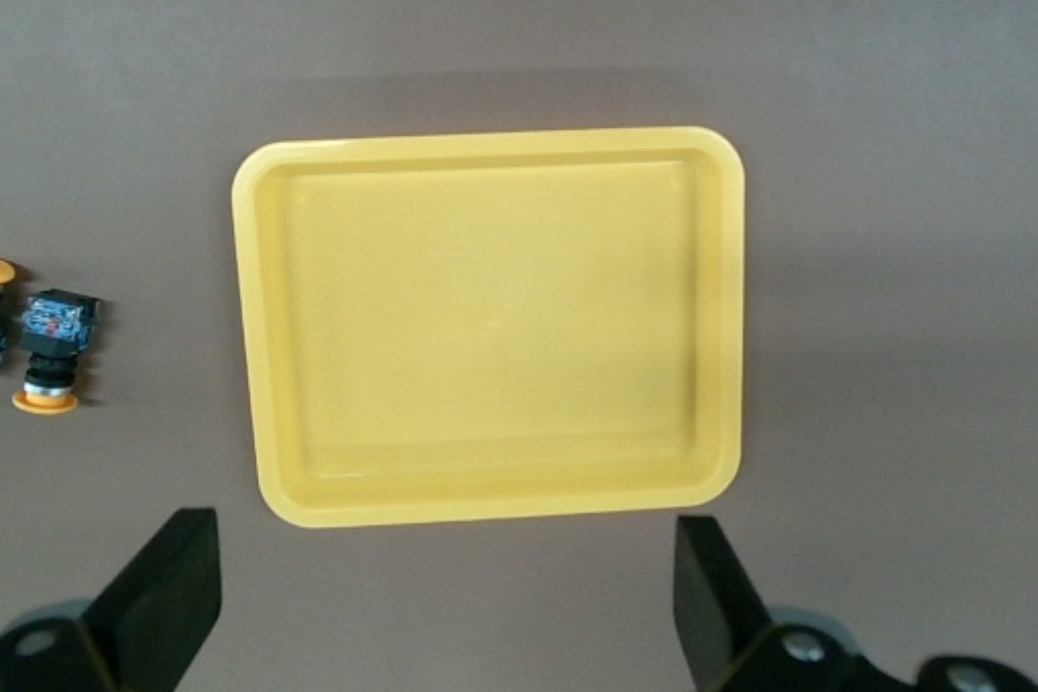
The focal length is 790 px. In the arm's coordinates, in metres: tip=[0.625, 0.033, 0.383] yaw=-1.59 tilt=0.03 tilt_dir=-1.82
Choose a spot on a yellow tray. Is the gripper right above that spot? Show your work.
Yellow tray: at (495, 320)
Going straight down, the gripper lands at: (468, 265)
Gap right in the picture ≈ 0.018 m
Gap up in the picture ≈ -0.040 m
Picture right, in the arm's axes = (cos(yaw), sin(yaw)) = (cos(-1.59), sin(-1.59)) = (-0.019, -1.000)
Picture up, in the arm's axes = (-sin(yaw), cos(yaw)) = (1.000, -0.019)
Move = gap right × picture right + gap up × picture up = 0.018 × (-0.019, -1.000) + (-0.040) × (1.000, -0.019) = (-0.040, -0.017) m
New position = tip + move = (0.625, 0.033) + (-0.040, -0.017) = (0.585, 0.016) m
Length of the move = √((-0.040)² + (-0.017)²) = 0.043 m
Lined up (within 0.02 m)? 0.043 ≥ 0.02, so no
